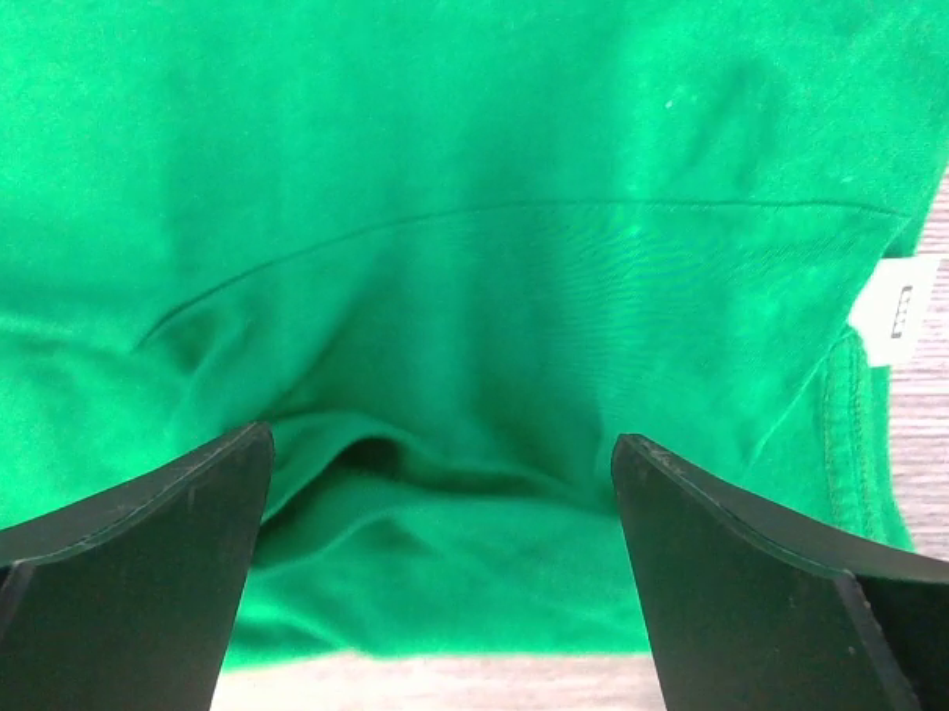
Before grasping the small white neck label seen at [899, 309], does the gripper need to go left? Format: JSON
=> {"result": false}
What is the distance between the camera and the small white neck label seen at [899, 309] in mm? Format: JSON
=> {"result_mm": 168}
